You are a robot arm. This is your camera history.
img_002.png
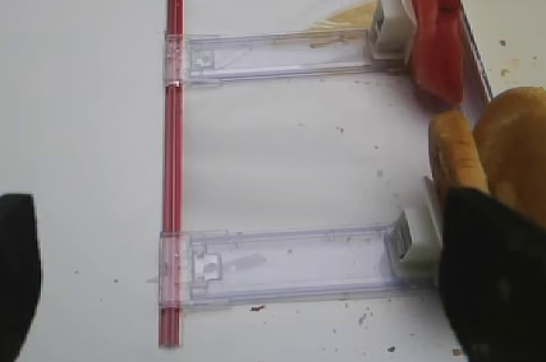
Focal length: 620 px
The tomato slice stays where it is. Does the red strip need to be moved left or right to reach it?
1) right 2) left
1
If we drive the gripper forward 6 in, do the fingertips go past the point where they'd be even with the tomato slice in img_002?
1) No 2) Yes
1
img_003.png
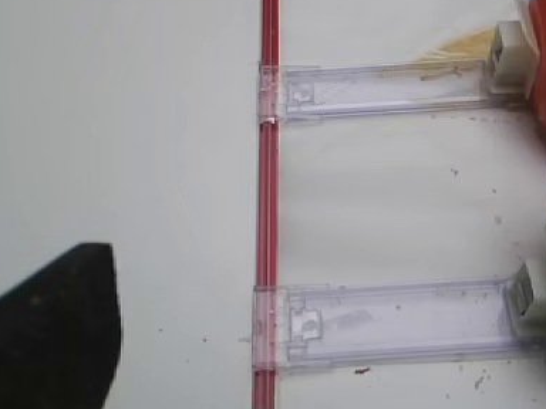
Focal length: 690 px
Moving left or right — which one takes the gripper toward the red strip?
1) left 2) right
1
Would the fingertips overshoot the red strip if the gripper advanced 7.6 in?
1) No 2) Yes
1
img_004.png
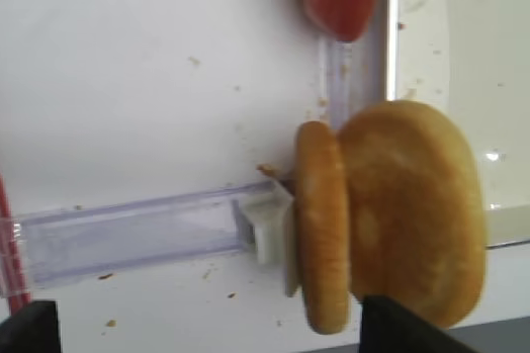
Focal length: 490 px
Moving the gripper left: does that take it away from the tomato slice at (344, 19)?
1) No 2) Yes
2
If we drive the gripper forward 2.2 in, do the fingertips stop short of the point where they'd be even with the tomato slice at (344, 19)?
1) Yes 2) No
1
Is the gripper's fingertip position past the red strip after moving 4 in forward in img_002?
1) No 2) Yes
1
